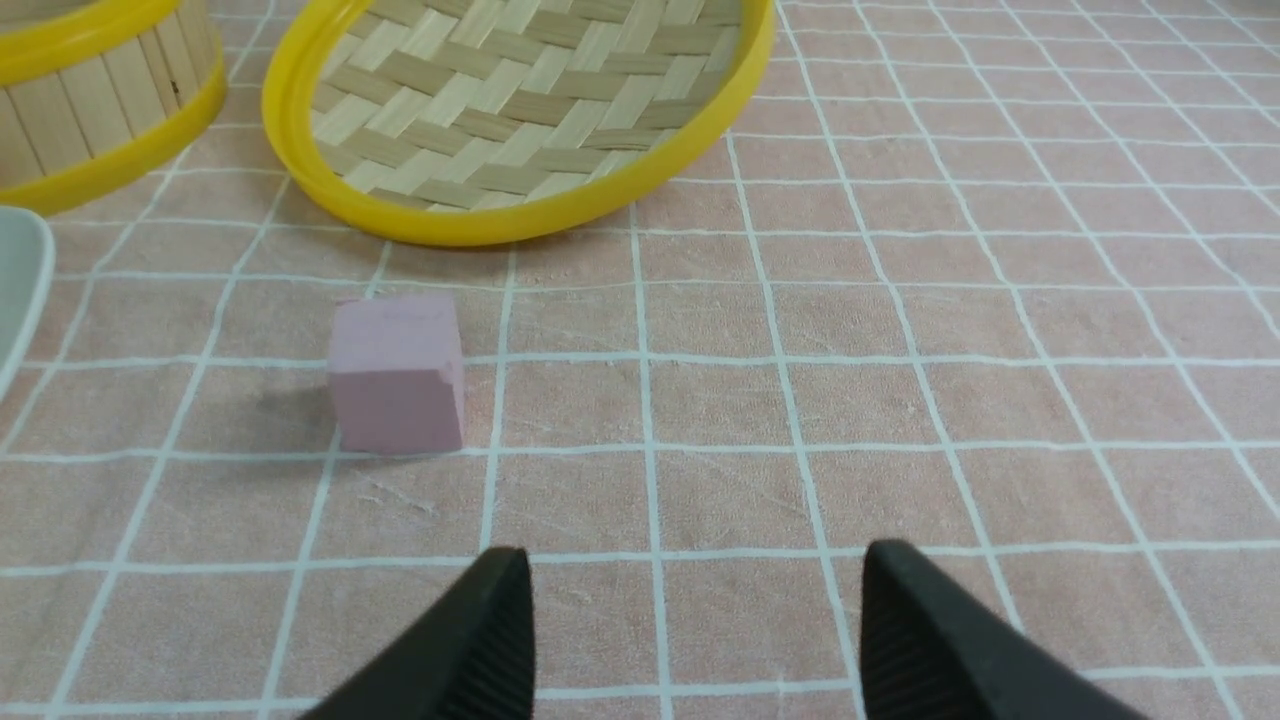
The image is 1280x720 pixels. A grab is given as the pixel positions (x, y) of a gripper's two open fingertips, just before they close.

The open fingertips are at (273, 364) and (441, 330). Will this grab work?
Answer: No

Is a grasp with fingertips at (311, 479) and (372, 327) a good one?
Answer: Yes

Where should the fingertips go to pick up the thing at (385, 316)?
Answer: [[308, 402], [496, 389]]

